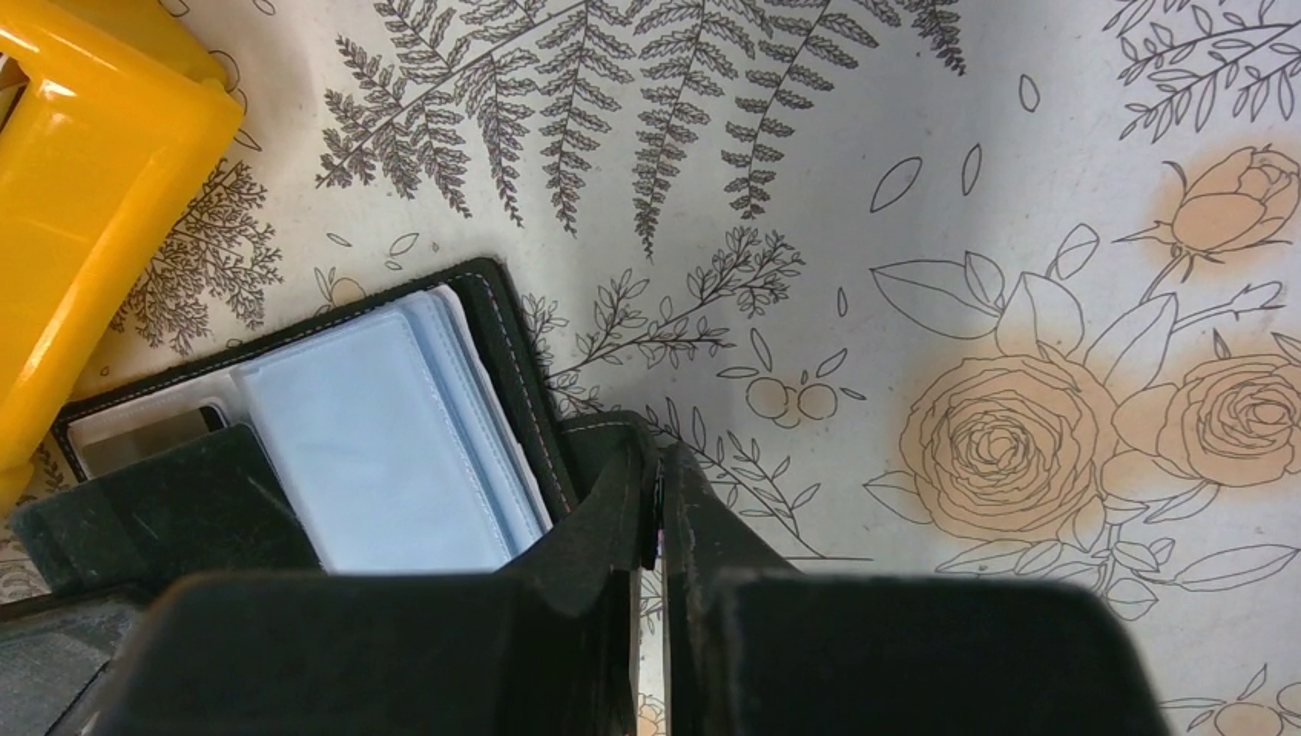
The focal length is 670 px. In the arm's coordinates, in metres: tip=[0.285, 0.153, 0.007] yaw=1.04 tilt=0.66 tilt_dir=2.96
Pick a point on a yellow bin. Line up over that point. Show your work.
Yellow bin: at (123, 118)
Spot straight below the gripper: (658, 450)
Offset right in the image ≈ -0.090 m
Offset up in the image ≈ 0.071 m
Image right, in the arm's axes = (cos(yaw), sin(yaw)) = (cos(1.04), sin(1.04)) = (0.506, 0.862)
Image up, in the arm's axes = (-sin(yaw), cos(yaw)) = (-0.862, 0.506)
Move = offset right * image right + offset up * image up = -0.090 * (0.506, 0.862) + 0.071 * (-0.862, 0.506) = (-0.107, -0.042) m
Goal = tip + move = (0.285, 0.153) + (-0.107, -0.042) = (0.178, 0.111) m
Length of the move = sqrt((-0.107)^2 + (-0.042)^2) = 0.115 m
Already lined up (within 0.02 m)? 0.115 >= 0.02, so no
